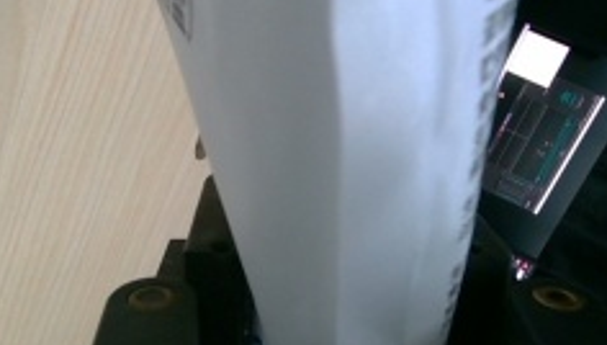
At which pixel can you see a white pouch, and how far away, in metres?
(348,124), 0.053 metres

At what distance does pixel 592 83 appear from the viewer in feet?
4.69

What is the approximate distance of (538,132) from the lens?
149.0 centimetres

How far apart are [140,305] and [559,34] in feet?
5.11

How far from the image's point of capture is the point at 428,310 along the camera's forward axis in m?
0.07

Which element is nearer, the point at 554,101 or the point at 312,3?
the point at 312,3

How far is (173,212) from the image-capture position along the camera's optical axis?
1.577 feet

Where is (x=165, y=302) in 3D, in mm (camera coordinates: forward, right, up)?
(70, -17, -16)

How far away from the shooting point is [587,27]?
4.624 feet

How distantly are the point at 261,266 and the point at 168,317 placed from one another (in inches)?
0.51

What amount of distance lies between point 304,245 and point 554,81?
1548 mm

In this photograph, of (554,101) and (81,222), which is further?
(554,101)

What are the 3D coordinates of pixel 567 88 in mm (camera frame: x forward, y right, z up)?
(1449, 665, 212)

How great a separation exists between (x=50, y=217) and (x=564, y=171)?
1443 mm

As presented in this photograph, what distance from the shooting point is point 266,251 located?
68 mm

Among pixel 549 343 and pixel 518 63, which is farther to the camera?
pixel 518 63

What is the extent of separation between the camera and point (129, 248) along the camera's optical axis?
43.0cm

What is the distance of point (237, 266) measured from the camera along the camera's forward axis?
0.08 m
